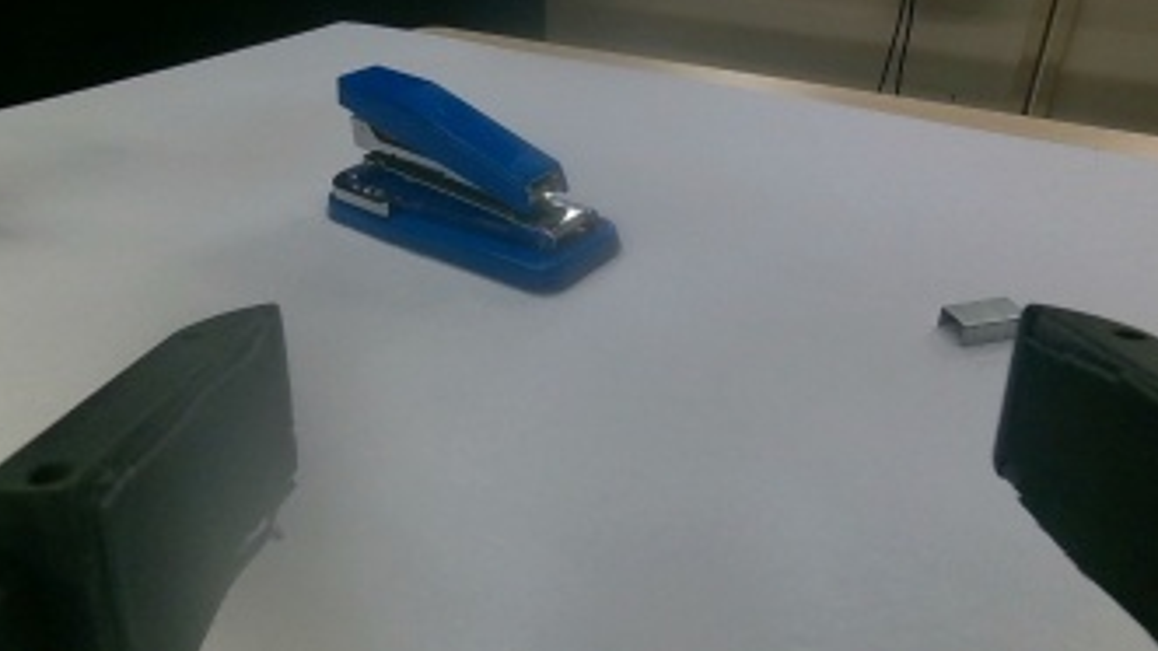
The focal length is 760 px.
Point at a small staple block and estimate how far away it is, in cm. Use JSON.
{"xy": [977, 323], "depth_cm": 23.8}
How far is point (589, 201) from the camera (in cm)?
34.2
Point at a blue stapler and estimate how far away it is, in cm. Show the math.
Location: (453, 190)
Opposite edges: (445, 261), (493, 122)
Span in pixels = √((493 - 445)² + (261 - 122)²) = 147 px
Real span ≈ 5.7 cm
Depth = focal length × real span / span in pixels = 760 × 5.7 / 147 = 29.5 cm
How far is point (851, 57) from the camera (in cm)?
141.4
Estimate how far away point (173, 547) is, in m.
0.066
